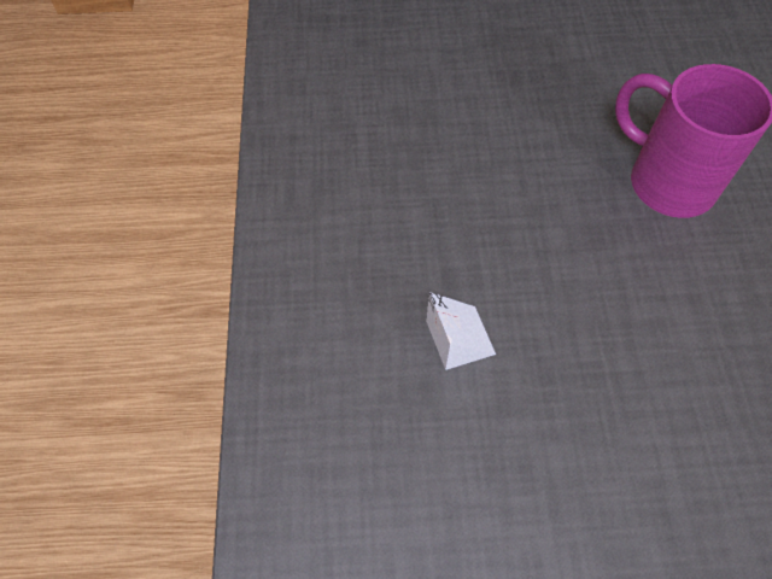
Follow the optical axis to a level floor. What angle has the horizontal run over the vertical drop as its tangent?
~29 degrees
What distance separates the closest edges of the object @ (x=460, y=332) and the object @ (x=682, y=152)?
~17.0 cm
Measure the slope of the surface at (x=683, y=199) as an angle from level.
~90 degrees
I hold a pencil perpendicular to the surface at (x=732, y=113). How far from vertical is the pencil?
~90 degrees
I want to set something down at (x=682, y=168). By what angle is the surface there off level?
~90 degrees
